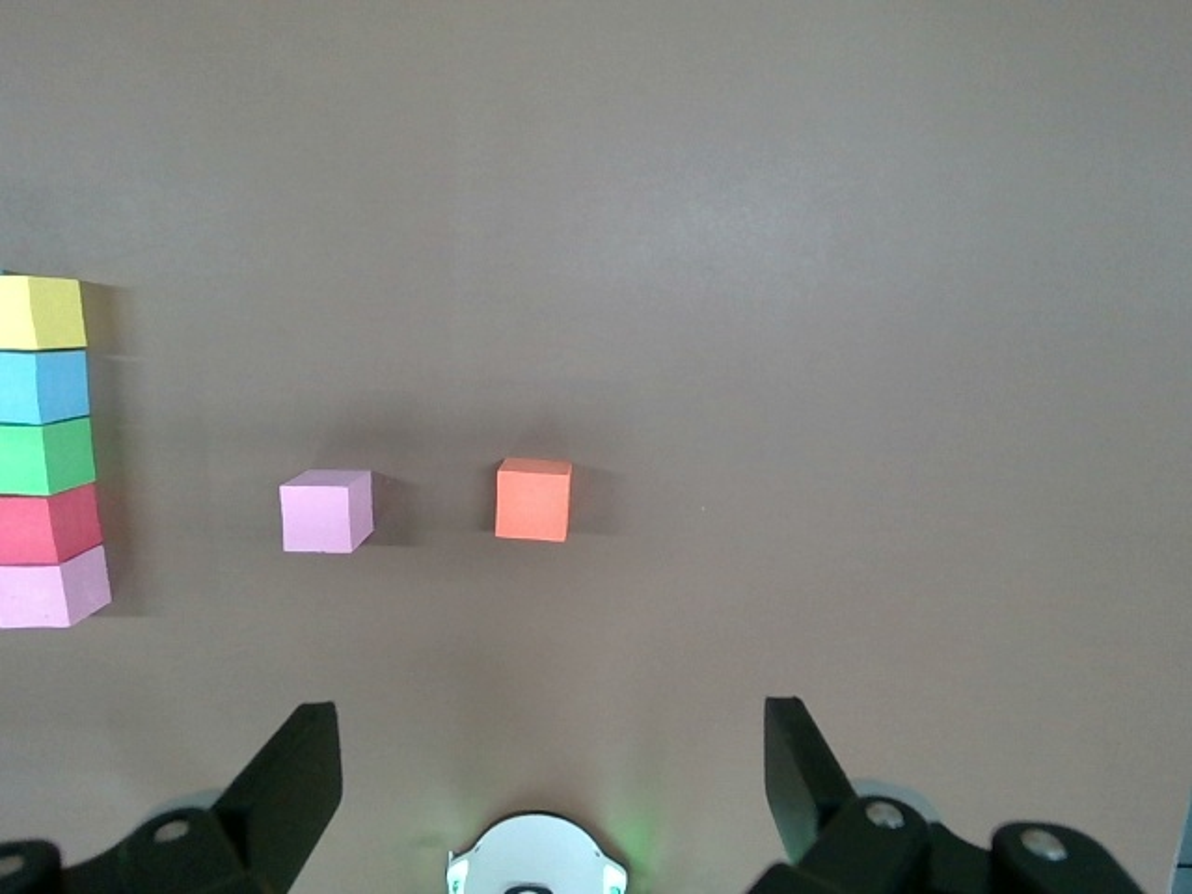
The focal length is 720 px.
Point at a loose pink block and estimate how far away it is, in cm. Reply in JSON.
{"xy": [325, 509], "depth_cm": 61.9}
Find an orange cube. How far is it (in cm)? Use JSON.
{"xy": [531, 498], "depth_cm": 62.2}
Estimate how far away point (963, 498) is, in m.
0.681
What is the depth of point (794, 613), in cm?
70.5
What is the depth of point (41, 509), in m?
0.625
